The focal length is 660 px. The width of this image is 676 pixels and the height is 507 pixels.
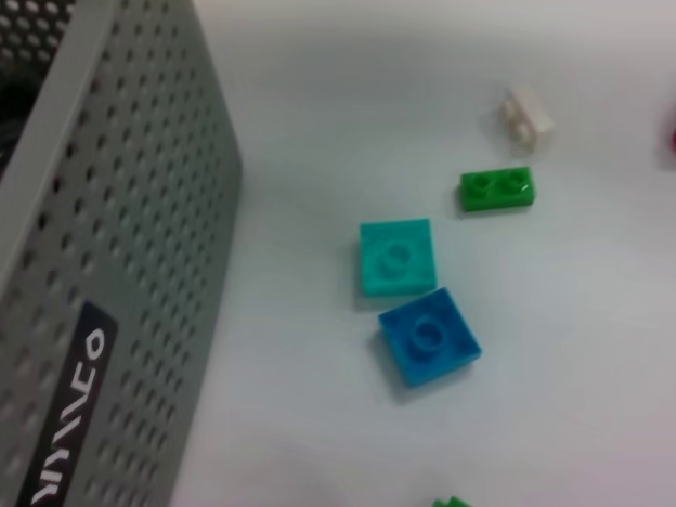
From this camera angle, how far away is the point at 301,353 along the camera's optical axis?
0.280 metres

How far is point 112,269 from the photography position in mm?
186

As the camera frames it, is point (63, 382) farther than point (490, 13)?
No

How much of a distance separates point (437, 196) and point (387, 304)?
0.060 meters

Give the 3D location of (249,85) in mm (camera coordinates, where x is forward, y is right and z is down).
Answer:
(354, -47, -90)

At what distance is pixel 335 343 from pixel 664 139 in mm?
182

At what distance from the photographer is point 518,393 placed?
0.265 m

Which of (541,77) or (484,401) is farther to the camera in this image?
(541,77)

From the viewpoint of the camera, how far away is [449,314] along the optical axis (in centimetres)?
27.5

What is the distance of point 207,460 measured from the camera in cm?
26.2

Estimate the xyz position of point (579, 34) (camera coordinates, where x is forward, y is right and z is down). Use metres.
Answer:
(0.350, 0.125, -0.114)

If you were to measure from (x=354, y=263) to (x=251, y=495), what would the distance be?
0.350 ft

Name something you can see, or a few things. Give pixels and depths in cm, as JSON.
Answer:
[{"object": "white block", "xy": [529, 115], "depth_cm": 31.8}, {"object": "storage bin", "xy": [108, 265], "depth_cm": 18.4}, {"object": "green block", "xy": [497, 190], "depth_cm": 30.1}]

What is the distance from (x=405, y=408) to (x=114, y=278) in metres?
0.132

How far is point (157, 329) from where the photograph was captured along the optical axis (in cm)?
21.9

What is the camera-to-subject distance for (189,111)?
0.780ft

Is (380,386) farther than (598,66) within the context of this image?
No

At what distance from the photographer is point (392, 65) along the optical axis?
0.352 meters
